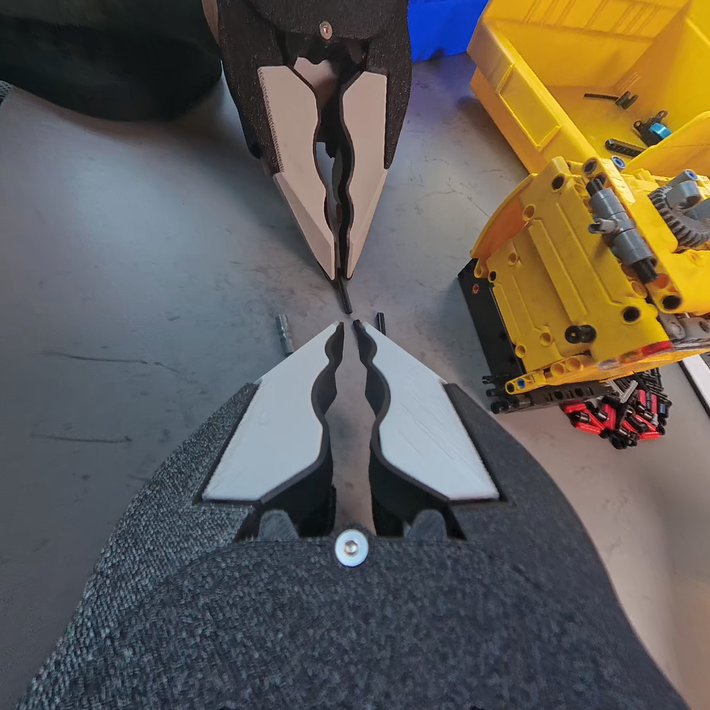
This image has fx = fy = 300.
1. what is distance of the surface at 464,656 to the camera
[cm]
Around 4.0 cm
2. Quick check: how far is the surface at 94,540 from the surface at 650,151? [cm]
Around 39.2 cm
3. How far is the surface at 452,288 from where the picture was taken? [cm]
Around 21.7 cm
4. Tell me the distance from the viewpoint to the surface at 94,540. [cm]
Around 11.8 cm
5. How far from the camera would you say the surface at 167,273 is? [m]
Around 0.168 m
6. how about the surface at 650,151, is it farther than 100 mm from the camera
Yes
